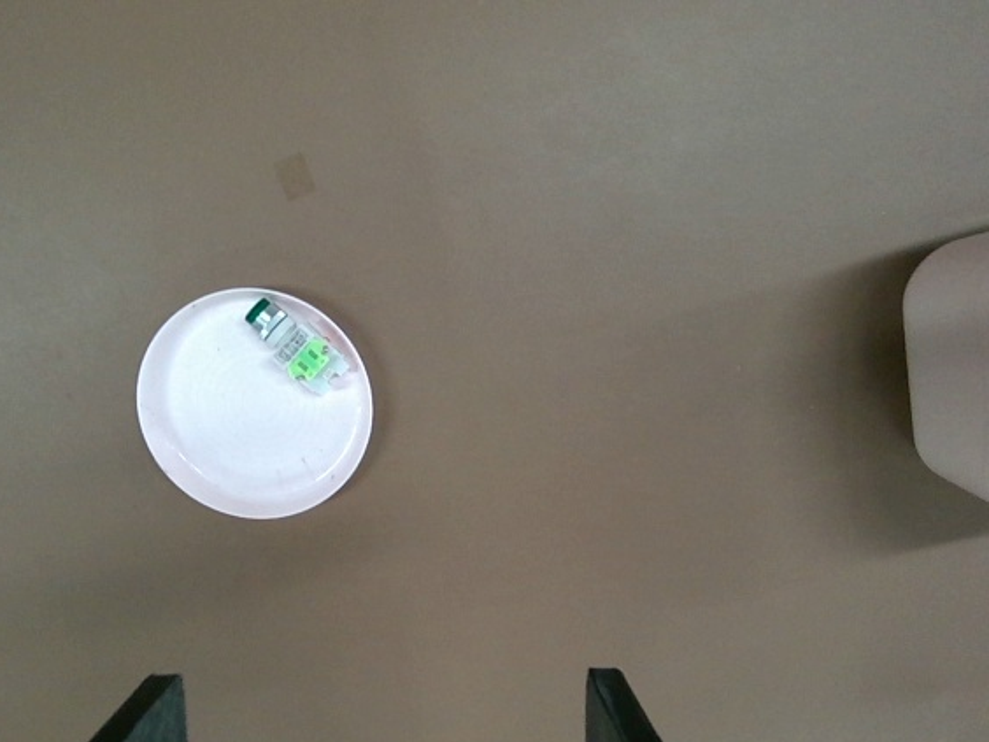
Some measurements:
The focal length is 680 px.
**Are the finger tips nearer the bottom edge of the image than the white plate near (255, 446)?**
Yes.

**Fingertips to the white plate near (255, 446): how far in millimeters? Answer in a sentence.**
The separation between the fingertips and the white plate near (255, 446) measures 421 millimetres.

